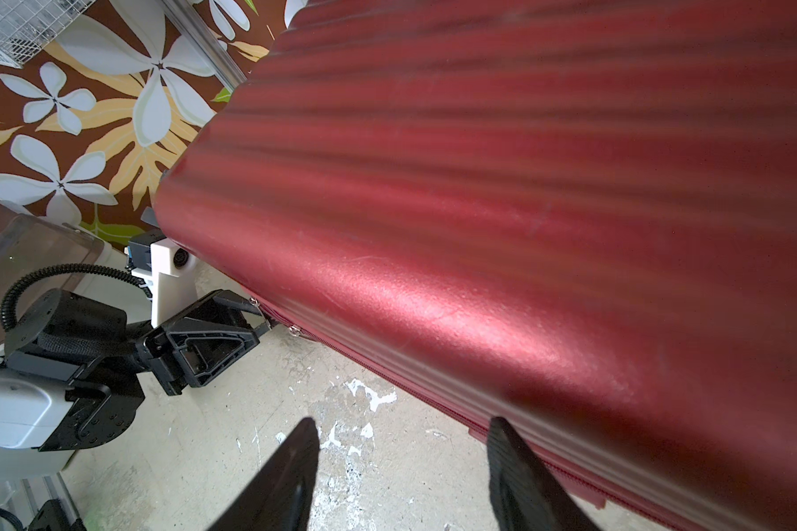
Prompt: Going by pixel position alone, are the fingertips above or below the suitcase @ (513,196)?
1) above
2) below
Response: 2

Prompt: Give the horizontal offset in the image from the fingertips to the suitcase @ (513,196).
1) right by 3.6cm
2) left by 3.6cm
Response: 1

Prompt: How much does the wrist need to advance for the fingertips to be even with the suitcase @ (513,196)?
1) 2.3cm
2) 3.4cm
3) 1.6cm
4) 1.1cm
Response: 2

